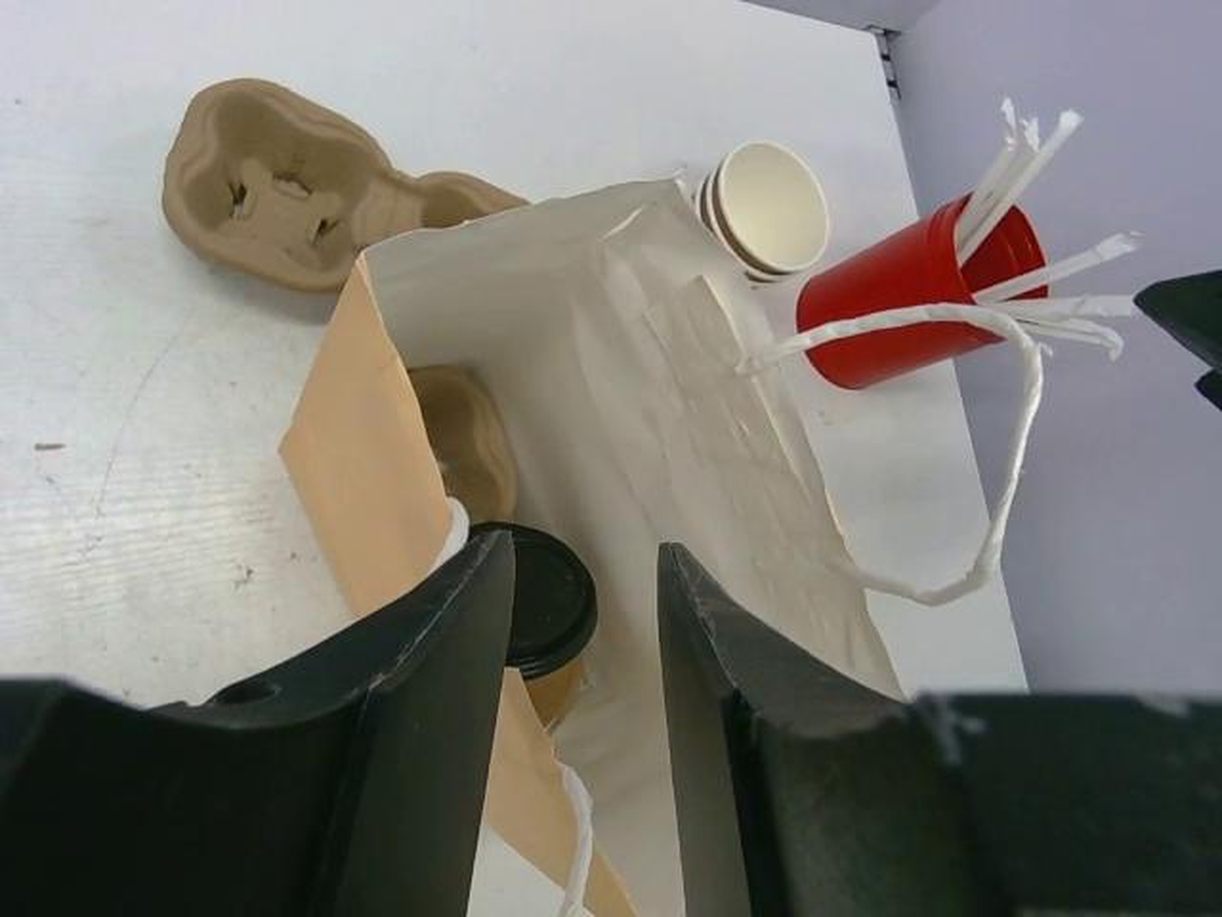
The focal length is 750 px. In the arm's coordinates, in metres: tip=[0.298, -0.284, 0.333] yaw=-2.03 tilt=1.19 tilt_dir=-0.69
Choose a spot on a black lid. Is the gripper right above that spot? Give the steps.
Black lid: pixel (554, 583)
Going straight down, the gripper lands at: (325, 615)
Error right in the picture ≈ 0.089 m
Error up in the picture ≈ 0.015 m
Picture right, in the arm's axes = (cos(yaw), sin(yaw)) = (cos(-2.03), sin(-2.03)) = (-0.443, -0.896)
Picture up, in the arm's axes = (-sin(yaw), cos(yaw)) = (0.896, -0.443)
Move = error right × picture right + error up × picture up = 0.089 × (-0.443, -0.896) + 0.015 × (0.896, -0.443) = (-0.026, -0.086) m
Goal = tip + move = (0.298, -0.284) + (-0.026, -0.086) = (0.272, -0.370) m
Length of the move = √((-0.026)² + (-0.086)²) = 0.090 m
Lined up (within 0.02 m)? 0.090 ≥ 0.02, so no
